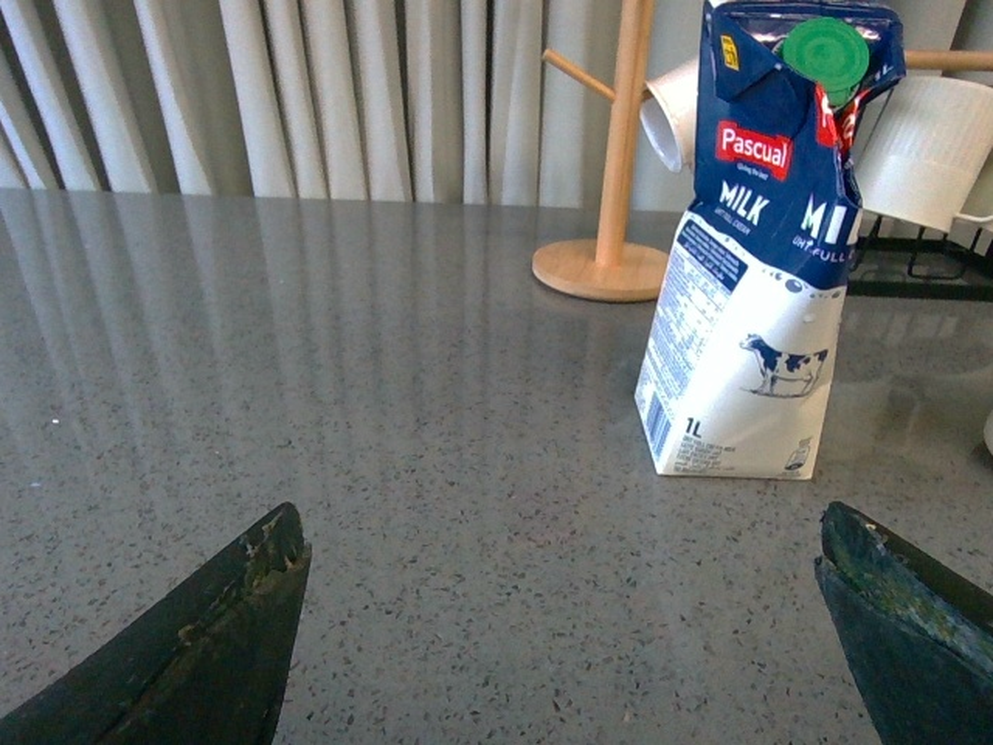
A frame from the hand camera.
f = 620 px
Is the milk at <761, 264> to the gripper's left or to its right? right
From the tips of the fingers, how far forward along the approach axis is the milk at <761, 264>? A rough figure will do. 15 cm
